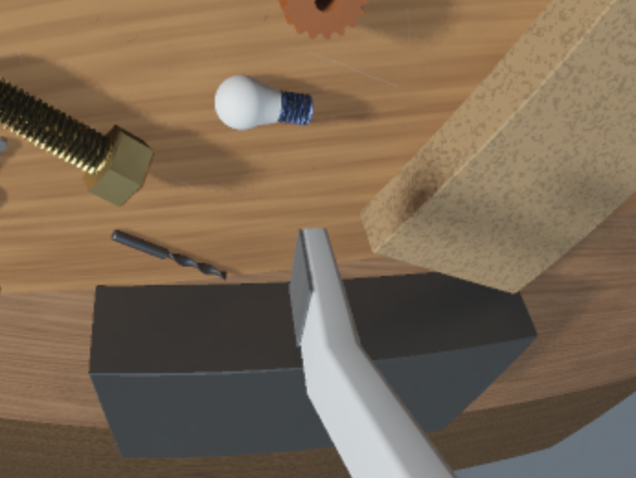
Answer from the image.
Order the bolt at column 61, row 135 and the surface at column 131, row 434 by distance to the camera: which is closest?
the bolt at column 61, row 135
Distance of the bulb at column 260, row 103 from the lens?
approximately 0.176 m
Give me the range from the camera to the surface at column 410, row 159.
approximately 0.237 m
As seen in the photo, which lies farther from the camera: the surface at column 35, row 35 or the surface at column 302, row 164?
the surface at column 302, row 164
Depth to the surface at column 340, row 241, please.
approximately 0.274 m
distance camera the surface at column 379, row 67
approximately 0.194 m
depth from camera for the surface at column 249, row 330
approximately 0.269 m
